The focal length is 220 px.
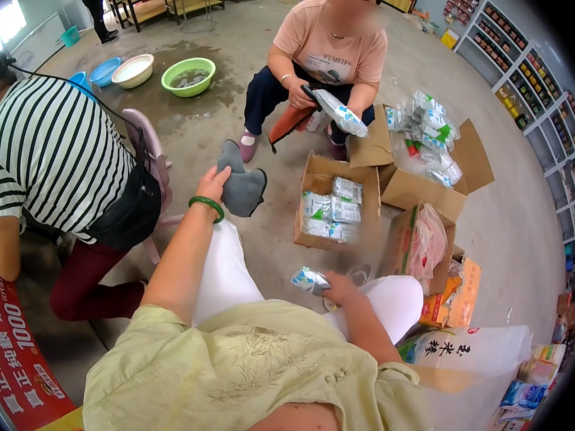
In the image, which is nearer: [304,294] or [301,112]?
[301,112]

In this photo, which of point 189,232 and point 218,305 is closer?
point 189,232

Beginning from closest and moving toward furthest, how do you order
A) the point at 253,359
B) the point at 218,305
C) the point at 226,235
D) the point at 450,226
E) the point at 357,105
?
the point at 253,359 < the point at 218,305 < the point at 226,235 < the point at 357,105 < the point at 450,226

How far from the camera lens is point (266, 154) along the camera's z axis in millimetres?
1056

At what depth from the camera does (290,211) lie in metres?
1.001

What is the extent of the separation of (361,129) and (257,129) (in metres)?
0.515

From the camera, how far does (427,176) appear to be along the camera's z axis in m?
0.908

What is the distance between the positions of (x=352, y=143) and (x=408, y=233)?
1.590 feet

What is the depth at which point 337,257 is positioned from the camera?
0.985 meters

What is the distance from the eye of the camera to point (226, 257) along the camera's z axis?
1.531 feet

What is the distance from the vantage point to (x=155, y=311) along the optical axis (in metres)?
0.244

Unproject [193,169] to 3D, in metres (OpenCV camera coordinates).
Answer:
(-0.456, -0.225, 0.996)

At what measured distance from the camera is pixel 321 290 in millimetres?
611

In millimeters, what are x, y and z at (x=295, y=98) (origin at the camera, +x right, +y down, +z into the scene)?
(30, -341, 580)

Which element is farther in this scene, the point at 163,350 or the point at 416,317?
the point at 416,317

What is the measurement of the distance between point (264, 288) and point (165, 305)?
617 mm

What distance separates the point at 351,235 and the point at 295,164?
1.431 ft

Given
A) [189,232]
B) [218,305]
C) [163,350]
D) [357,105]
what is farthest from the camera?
[357,105]

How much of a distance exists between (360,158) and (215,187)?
71.4cm

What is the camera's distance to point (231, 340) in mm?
234

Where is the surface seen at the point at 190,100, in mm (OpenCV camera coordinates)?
(-571, -700, 1114)

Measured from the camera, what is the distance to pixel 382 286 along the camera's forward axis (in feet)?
1.728

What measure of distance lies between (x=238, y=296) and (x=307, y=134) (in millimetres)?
935
